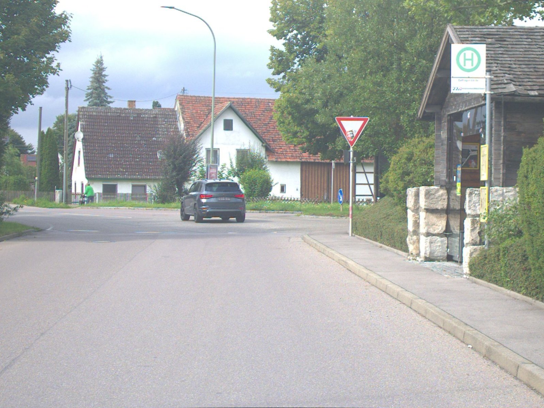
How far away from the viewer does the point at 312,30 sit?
47097mm

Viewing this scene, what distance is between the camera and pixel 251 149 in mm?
73074

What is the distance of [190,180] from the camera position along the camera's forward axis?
69.6 metres

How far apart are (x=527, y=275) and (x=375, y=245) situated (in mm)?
11646

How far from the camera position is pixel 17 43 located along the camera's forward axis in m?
30.8

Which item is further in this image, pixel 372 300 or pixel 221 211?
pixel 221 211

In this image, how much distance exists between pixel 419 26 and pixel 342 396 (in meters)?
21.9

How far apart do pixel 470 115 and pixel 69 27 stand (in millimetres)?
15557

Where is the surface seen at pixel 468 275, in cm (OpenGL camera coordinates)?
(294, -106, -1744)

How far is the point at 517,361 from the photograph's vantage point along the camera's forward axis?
9.28 metres

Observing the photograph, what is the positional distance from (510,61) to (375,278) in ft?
12.5

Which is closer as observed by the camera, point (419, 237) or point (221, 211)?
point (419, 237)

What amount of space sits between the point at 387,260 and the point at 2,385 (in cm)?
1262

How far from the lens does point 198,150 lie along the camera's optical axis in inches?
2689

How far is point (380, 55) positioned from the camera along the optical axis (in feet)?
98.8

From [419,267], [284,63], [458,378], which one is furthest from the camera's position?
[284,63]

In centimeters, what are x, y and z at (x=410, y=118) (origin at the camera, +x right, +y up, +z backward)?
(351, 214, -2944)

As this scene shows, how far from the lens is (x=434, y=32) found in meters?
28.2

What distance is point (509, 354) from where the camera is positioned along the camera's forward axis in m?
9.59

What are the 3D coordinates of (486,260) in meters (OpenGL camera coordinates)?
(2.93, -0.76, -15.88)

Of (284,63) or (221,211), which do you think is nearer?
(221,211)

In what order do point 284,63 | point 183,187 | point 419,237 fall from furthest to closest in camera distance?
point 183,187, point 284,63, point 419,237

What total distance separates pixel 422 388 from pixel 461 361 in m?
1.36
